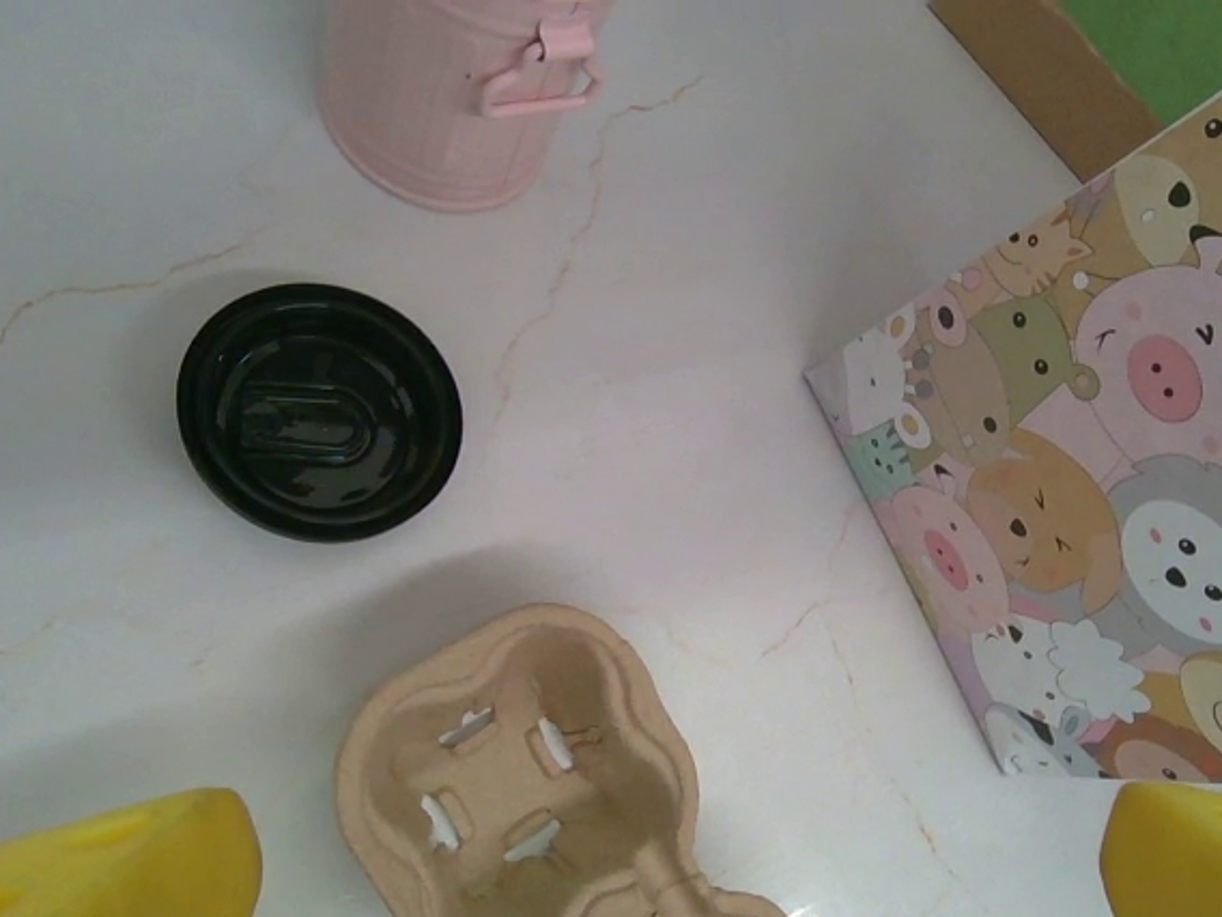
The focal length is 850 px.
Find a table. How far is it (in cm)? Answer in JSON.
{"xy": [687, 429], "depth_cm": 36.3}
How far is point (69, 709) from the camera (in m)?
0.253
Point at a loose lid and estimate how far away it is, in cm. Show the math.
Position in the image: (319, 410)
Opposite edges: (177, 413), (461, 413)
Apparent size = 461 - 177 = 284 px
Actual size ≈ 8.9 cm
Distance from the camera = focal length * actual size / apparent size = 850 * 8.9 / 284 = 26.6 cm
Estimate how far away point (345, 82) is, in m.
0.301
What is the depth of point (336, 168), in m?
0.326
